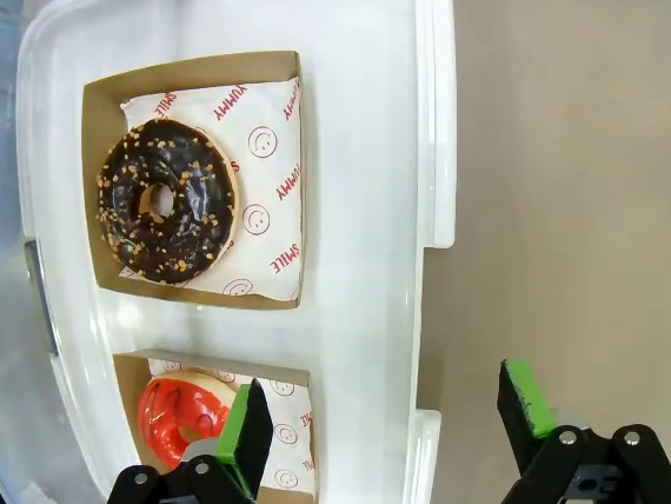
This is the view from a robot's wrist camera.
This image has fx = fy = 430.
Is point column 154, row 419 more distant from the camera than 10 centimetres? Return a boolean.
True

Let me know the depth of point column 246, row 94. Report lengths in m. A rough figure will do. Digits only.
0.23

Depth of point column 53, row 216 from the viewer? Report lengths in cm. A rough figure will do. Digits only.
28

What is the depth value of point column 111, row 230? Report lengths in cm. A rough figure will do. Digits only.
23

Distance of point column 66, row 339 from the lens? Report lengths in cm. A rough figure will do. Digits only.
30

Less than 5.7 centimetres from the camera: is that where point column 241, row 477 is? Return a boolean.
False

